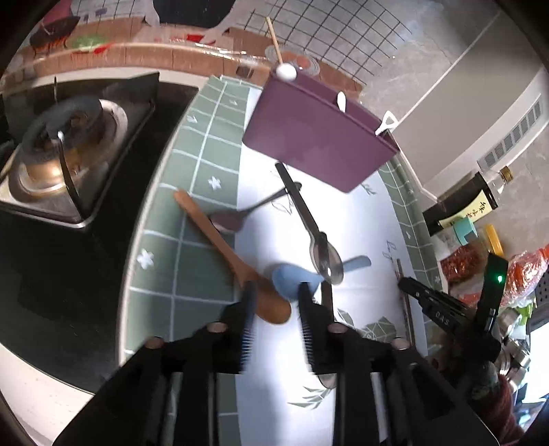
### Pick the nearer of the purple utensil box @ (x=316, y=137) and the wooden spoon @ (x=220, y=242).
wooden spoon

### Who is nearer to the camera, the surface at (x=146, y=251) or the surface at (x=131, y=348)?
surface at (x=131, y=348)

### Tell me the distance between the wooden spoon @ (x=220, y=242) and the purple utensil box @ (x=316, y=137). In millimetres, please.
164

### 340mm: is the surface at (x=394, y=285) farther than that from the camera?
No

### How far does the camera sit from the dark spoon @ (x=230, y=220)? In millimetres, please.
196

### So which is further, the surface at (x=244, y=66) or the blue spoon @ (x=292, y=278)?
surface at (x=244, y=66)

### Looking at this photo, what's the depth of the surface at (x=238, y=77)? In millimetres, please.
329

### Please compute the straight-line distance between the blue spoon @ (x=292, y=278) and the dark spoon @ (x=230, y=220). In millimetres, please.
79

